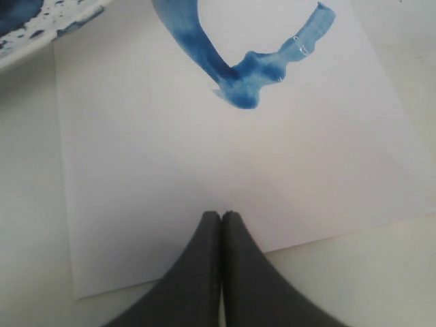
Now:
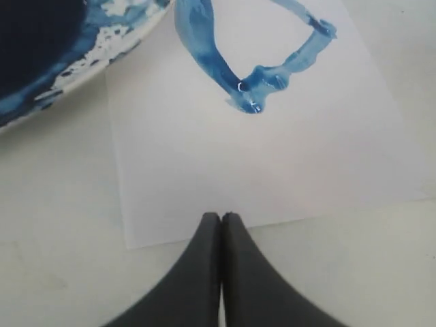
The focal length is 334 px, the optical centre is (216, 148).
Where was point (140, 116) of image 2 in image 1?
[103, 108]
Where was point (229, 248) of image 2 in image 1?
on the gripper
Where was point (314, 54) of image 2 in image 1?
[312, 41]
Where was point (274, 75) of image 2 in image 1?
[269, 64]
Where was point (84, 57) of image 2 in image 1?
[23, 27]
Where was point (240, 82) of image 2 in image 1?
[229, 69]
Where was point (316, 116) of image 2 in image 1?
[316, 113]
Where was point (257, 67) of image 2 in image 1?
[249, 53]
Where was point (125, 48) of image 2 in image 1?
[81, 16]
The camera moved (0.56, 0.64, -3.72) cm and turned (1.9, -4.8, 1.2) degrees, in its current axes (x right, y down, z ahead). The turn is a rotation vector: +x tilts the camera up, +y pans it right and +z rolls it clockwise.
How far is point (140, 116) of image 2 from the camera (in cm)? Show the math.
Match in image 1: (103, 108)
Lens distortion: small
With the camera's turn undone = (103, 108) rotated by (-1.9, 4.8, -1.2) degrees = (133, 122)
Disparity in x = 133 - 140 = -7 px, too small to triangulate
Estimated depth: about 17.6 cm
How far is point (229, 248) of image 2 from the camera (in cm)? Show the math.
Match in image 1: it moves with the camera, so can't triangulate
Estimated depth: about 9.1 cm
